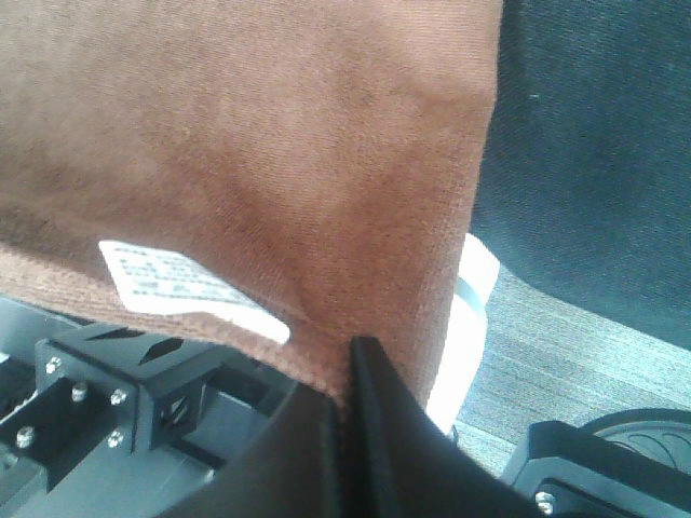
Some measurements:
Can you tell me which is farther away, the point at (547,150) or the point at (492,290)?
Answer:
the point at (492,290)
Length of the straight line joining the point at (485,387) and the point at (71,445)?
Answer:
roughly 41.2 inches
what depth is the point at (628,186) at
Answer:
roughly 9.6 inches
